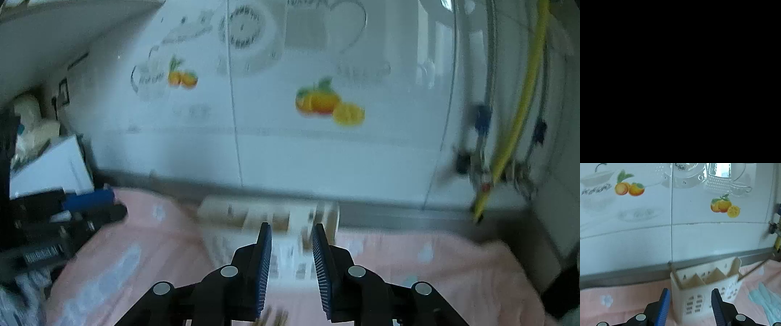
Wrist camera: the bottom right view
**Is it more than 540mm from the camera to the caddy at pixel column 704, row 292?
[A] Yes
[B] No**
[B]

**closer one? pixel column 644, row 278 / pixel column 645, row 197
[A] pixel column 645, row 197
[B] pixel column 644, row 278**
[A]

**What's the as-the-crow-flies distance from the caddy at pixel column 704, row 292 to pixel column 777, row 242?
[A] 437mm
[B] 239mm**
[A]

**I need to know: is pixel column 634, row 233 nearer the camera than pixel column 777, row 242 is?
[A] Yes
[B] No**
[A]

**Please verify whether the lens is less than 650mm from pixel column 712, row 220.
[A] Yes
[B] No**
[A]

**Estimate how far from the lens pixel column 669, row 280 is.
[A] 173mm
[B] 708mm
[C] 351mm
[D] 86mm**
[C]

